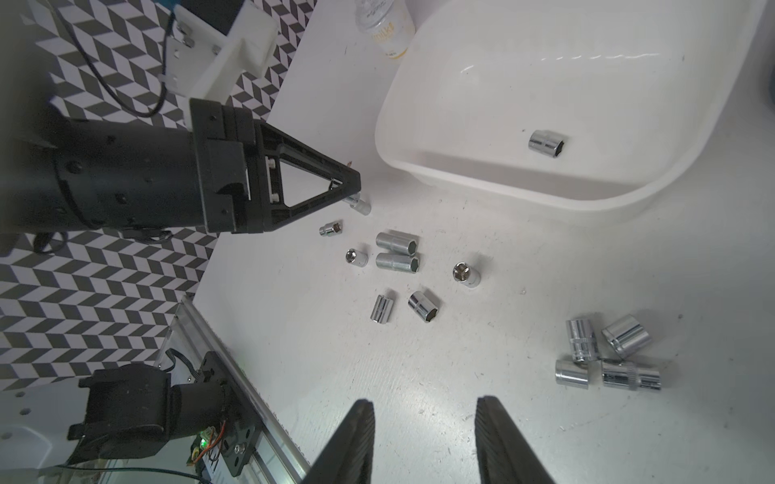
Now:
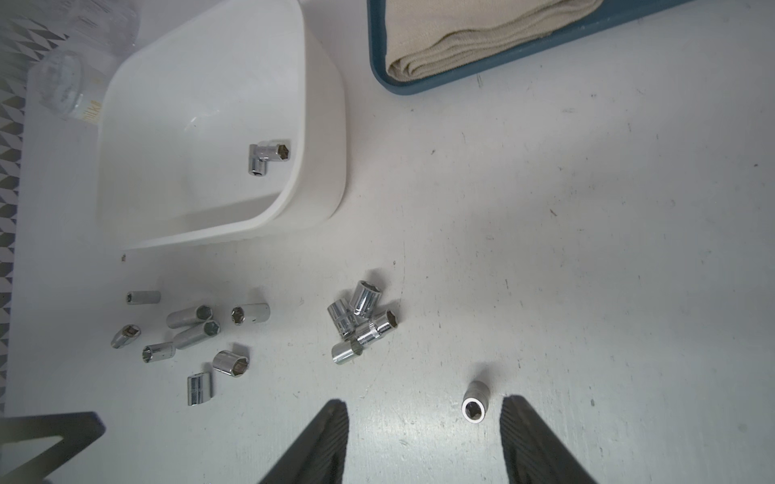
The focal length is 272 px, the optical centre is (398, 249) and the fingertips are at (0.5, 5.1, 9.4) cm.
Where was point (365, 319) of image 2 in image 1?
[618, 359]
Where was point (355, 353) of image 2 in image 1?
[584, 383]
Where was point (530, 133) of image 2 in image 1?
out of view
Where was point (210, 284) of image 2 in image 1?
[423, 224]
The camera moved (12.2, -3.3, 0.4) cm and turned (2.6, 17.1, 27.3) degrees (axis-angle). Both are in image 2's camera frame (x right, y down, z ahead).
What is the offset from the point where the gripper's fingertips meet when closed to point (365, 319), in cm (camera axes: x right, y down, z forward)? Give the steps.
Match in image 1: (618, 359)
Lens distortion: small
Without the rotation = (618, 359) rotated by (-2.6, -17.1, -27.3) degrees = (533, 274)
Parallax in x = 533 - 365 = 168 px
Pixels from centre = 533 - 398 = 135 px
Depth = (focal length * move right - pixels from centre * move ahead) / parallax = (272 * 12.2 - 135 * 0.4) / 168 = (3318.4 - 54) / 168 = 3264.4 / 168 = 19.4 cm
Right of the camera: about -2.4 cm
Down from the camera: about 4.7 cm
From the fingertips = (right, down, depth) - fingertips = (-2.4, 4.7, 19.4) - (0.5, 5.1, 9.4) = (-2.9, -0.4, 10.0) cm
Between the fingers? no
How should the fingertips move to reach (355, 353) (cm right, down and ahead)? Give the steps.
Match in image 1: (584, 383)
Lens distortion: small
Without the rotation = (584, 383) rotated by (-2.6, -17.1, -27.3) degrees = (522, 306)
Parallax in x = 522 - 355 = 167 px
Pixels from centre = 522 - 398 = 124 px
Depth = (focal length * move right - pixels from centre * move ahead) / parallax = (272 * 12.2 - 124 * 0.4) / 167 = (3318.4 - 49.6) / 167 = 3268.8 / 167 = 19.6 cm
Right of the camera: about -3.2 cm
Down from the camera: about 7.0 cm
From the fingertips = (right, down, depth) - fingertips = (-3.2, 7.0, 19.6) - (0.5, 5.1, 9.4) = (-3.7, 1.9, 10.2) cm
Between the fingers? no
